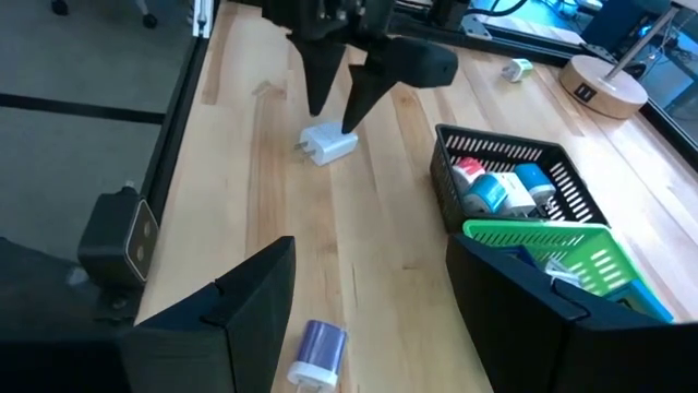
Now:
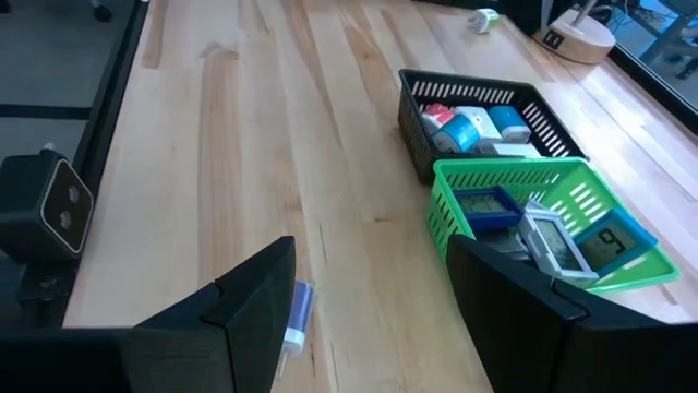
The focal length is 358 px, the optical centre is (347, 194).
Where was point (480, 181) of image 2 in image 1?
[505, 240]
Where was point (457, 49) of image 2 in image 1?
[490, 97]
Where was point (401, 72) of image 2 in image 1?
[438, 126]
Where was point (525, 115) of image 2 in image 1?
[551, 173]
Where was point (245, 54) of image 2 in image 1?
[293, 94]
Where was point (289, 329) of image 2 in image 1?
[321, 368]
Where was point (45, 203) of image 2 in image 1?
[129, 241]
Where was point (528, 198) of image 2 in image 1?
[549, 257]
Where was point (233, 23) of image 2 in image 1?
[283, 62]
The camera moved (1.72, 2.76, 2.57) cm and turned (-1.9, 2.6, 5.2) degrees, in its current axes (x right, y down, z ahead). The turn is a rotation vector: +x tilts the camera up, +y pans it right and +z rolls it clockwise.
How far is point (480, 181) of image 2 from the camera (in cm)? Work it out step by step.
In image 1: (505, 240)
Lens distortion: small
Without the rotation = (505, 240) rotated by (1.9, -2.6, -5.2) degrees = (488, 214)
Parallax in y = 214 − 181 = 33 px
Pixels from centre = 214 − 194 = 20 px
Depth = (focal length × move down − pixels from centre × move ahead) / parallax = (358 × 2.76 − 20 × 2.57) / 33 = (988.08 − 51.4) / 33 = 936.68 / 33 = 28.4 cm
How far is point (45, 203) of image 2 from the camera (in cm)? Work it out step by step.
In image 1: (129, 241)
Lens distortion: small
Without the rotation = (129, 241) rotated by (1.9, -2.6, -5.2) degrees = (112, 251)
Parallax in x = 112 − 45 = 67 px
Pixels from centre = 112 − 347 = -235 px
Depth = (focal length × move right − pixels from centre × move ahead) / parallax = (358 × 1.72 − (-235) × 2.57) / 67 = (615.76 − (-603.95)) / 67 = 1219.71 / 67 = 18.2 cm
